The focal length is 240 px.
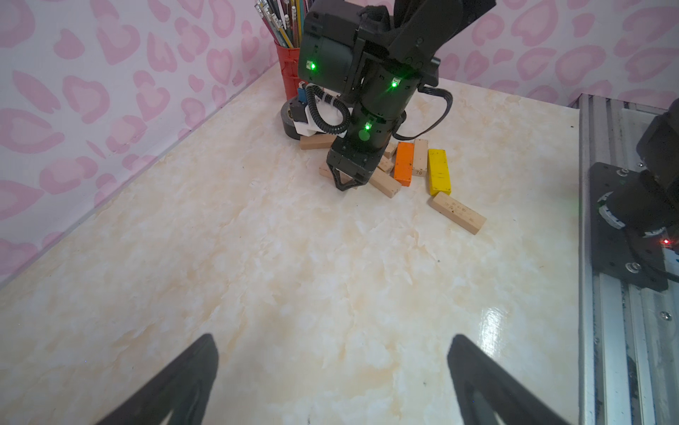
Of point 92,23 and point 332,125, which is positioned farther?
point 92,23

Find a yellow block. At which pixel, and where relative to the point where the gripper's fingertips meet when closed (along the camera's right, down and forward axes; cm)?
[439,176], offset (17.7, -10.3, 29.8)

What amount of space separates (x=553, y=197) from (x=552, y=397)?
0.883ft

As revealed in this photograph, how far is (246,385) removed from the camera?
0.874 feet

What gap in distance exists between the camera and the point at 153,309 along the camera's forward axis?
1.041 feet

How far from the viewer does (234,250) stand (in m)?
0.357

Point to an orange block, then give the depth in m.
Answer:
(403, 164), 0.414 m

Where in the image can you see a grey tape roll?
(289, 123)

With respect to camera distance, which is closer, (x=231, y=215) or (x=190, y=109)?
(x=231, y=215)

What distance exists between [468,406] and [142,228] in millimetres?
472

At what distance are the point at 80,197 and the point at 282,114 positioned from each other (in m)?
0.382

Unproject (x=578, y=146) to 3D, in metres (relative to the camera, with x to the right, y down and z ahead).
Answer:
(0.447, -0.110, 0.431)

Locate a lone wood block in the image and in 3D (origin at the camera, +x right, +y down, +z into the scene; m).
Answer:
(458, 214), at (0.189, 0.004, 0.355)

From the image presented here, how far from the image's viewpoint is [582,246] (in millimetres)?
330

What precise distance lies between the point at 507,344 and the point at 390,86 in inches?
11.76

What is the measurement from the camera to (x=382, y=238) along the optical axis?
35.5 centimetres

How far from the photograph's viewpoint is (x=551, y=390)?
0.250m

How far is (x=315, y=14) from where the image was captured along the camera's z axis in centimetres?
20.3

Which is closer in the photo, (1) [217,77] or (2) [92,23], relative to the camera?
(2) [92,23]

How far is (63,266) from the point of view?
1.176 feet

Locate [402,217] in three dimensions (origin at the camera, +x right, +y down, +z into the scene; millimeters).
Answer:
(109, 10, 372)
